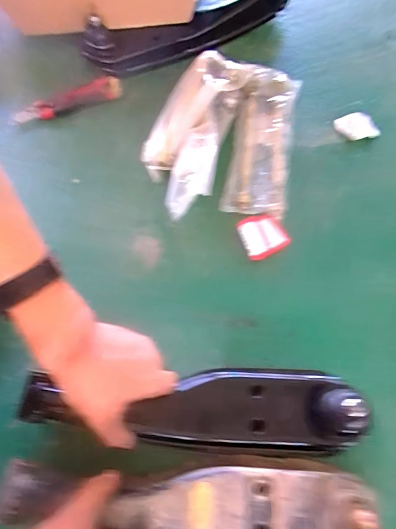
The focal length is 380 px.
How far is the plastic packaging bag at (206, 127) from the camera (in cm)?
55.2
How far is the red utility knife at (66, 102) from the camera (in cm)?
59.5
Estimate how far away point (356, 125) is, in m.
0.584
